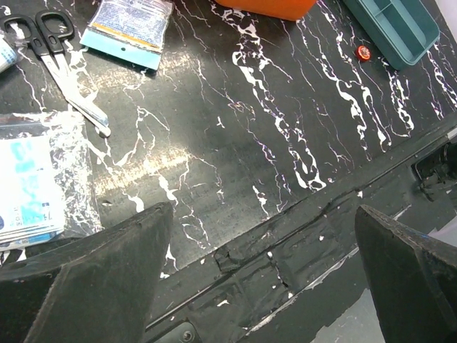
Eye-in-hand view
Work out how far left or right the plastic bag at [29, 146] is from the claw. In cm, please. Just about 21.9 cm to the left.
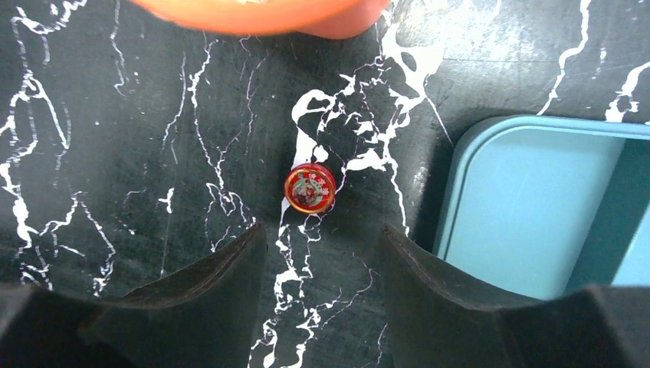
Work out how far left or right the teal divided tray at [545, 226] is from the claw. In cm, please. Just about 11.3 cm to the right.
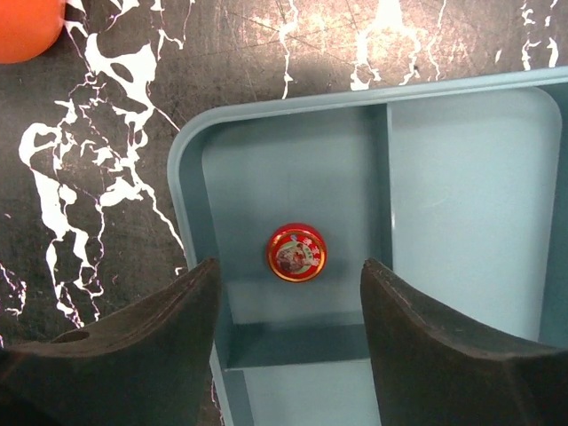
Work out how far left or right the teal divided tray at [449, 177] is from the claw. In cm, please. Just about 6.7 cm to the right.
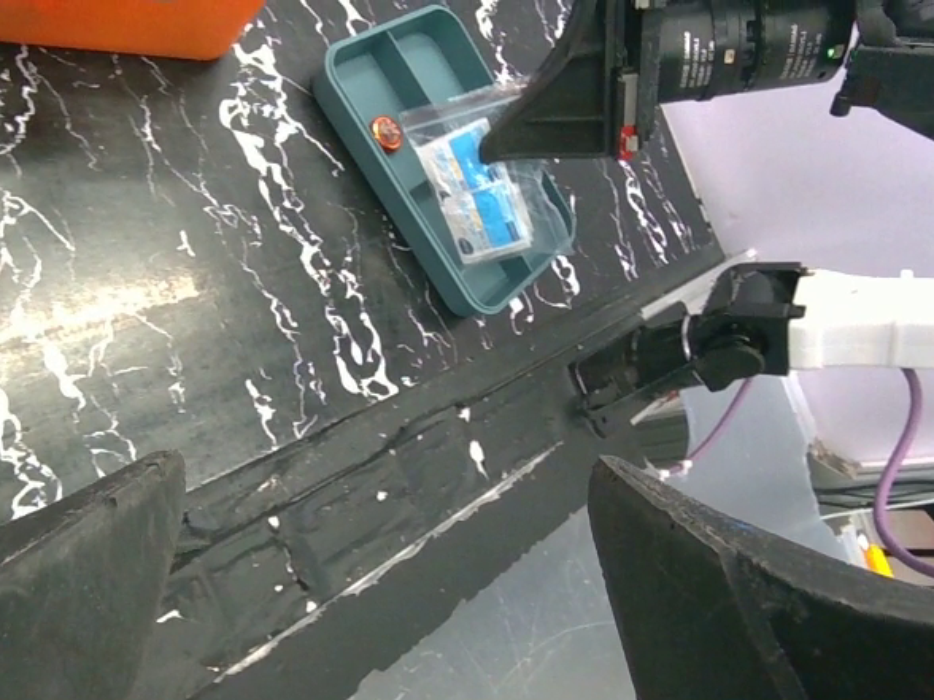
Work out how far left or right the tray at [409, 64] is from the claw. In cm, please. Just about 1.3 cm to the right.
